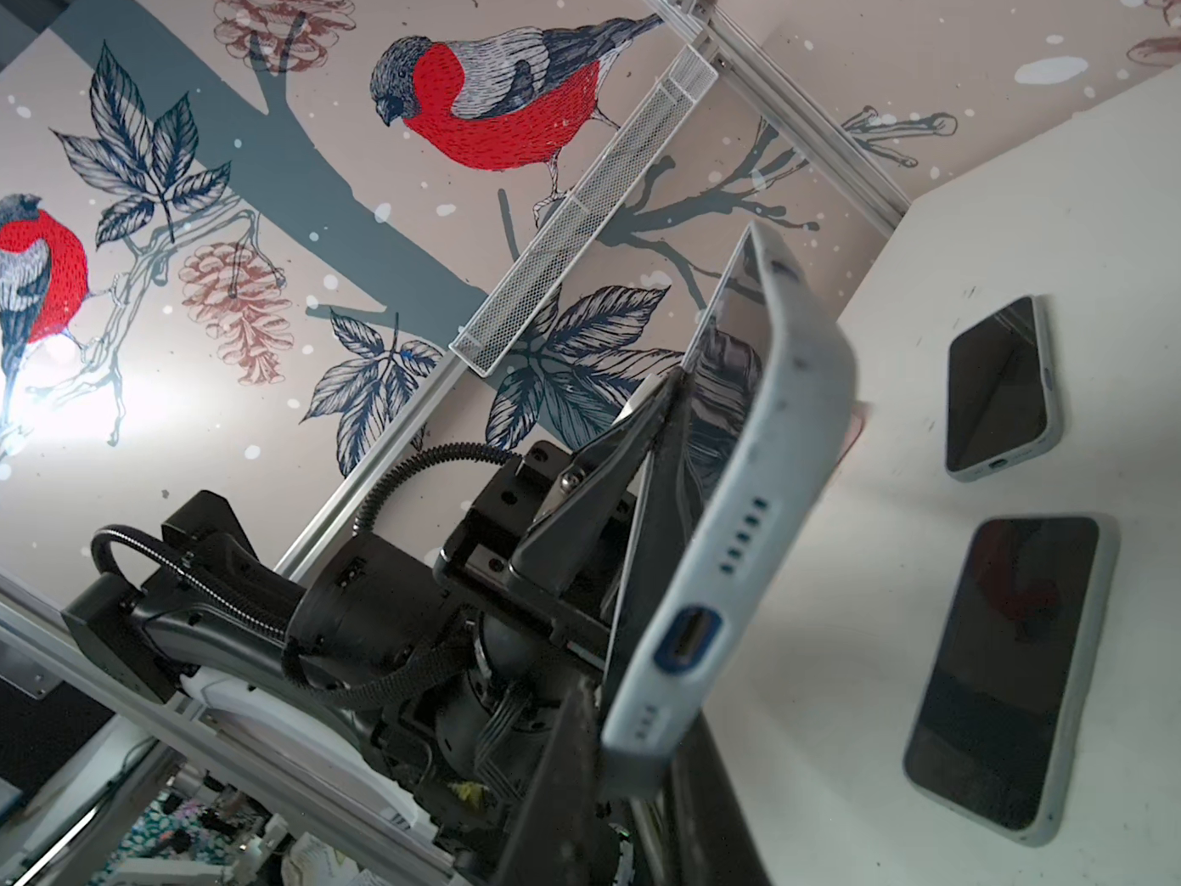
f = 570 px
Lengthwise, the phone at (993, 736) comes in at around 5.8in.
From the lens, the phone at (993, 736) is about 10.7in away.
